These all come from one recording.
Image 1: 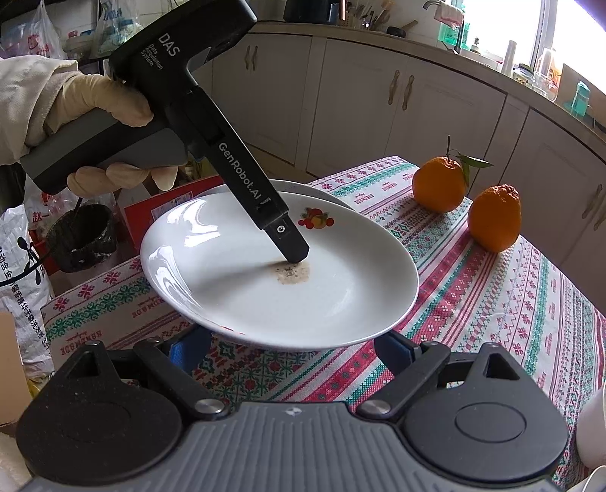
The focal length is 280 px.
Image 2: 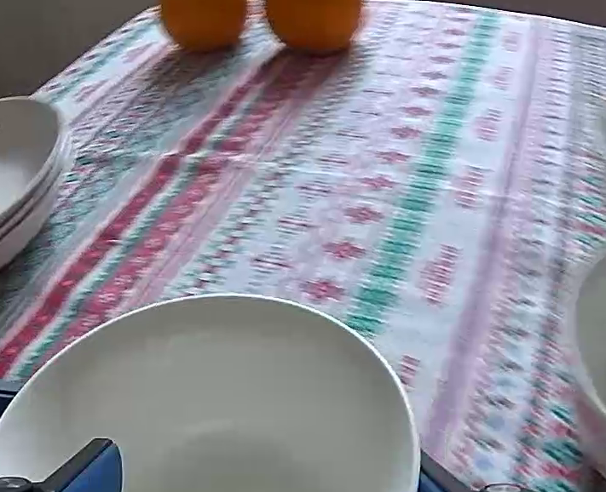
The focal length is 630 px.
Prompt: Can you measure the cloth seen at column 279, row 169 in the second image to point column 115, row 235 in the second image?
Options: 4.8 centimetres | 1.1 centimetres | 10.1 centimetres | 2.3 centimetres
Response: 10.1 centimetres

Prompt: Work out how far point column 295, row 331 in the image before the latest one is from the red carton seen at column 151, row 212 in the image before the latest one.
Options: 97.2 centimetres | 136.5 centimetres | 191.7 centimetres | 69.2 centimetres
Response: 69.2 centimetres

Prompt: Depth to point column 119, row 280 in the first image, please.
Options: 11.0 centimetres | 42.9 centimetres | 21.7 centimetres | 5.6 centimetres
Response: 21.7 centimetres

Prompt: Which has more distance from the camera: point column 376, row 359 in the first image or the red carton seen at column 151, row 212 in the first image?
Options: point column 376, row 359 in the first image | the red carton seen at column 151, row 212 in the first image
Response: the red carton seen at column 151, row 212 in the first image

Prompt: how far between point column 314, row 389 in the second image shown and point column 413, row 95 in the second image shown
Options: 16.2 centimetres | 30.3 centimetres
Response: 30.3 centimetres

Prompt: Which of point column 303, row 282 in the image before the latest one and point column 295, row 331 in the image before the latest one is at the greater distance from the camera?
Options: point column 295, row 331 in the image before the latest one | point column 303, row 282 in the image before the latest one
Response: point column 303, row 282 in the image before the latest one

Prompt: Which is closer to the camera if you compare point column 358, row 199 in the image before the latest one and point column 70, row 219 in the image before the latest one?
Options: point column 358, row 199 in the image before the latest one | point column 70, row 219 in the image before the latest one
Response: point column 358, row 199 in the image before the latest one

